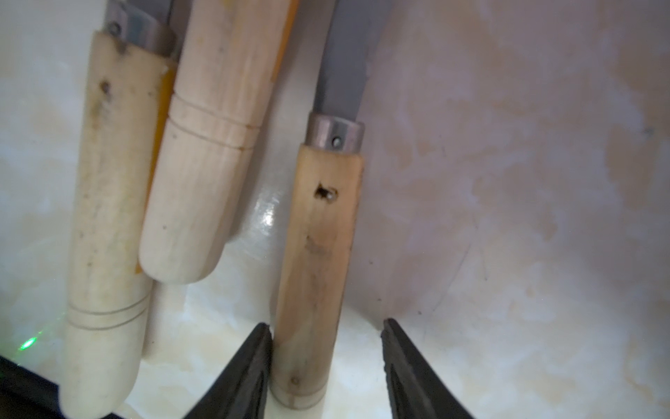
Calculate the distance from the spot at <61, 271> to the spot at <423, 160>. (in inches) 5.9 inches
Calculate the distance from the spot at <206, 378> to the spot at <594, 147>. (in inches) 6.9 inches
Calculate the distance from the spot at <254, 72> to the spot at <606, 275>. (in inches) 5.4 inches
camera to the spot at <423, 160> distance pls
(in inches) 3.2 inches
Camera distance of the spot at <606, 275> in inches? 3.5 inches
